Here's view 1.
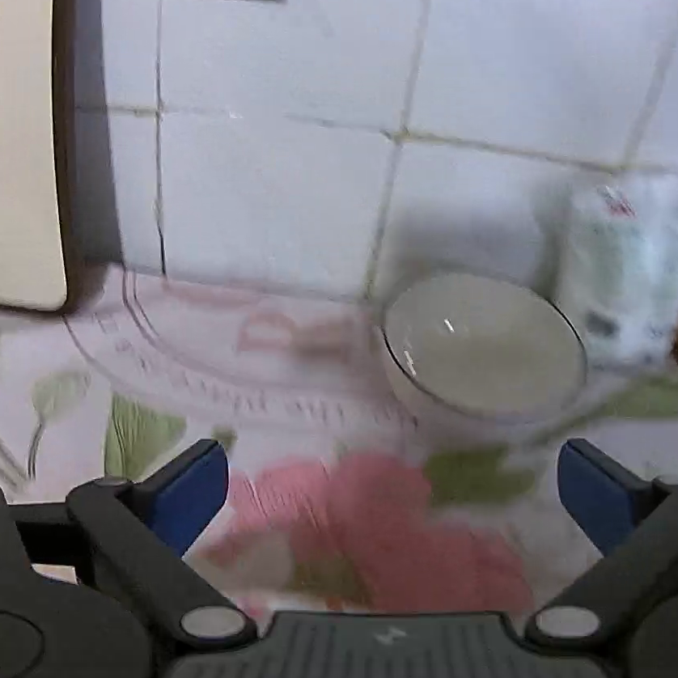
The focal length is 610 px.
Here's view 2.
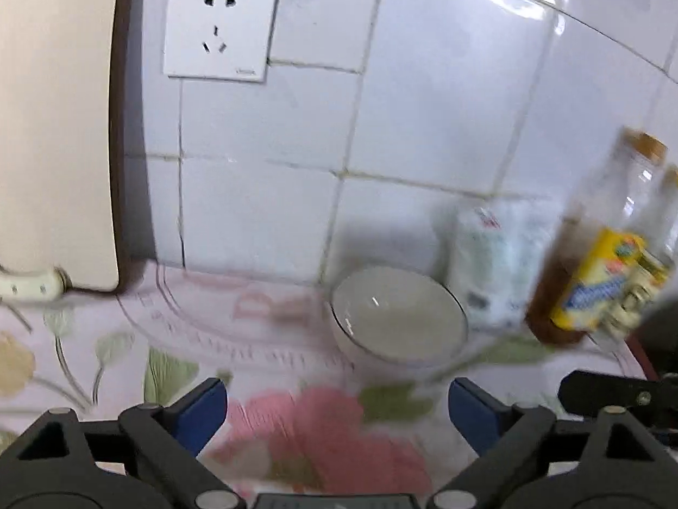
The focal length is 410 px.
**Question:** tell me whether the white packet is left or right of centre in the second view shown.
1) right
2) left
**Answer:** 1) right

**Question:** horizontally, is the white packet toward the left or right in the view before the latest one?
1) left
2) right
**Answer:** 2) right

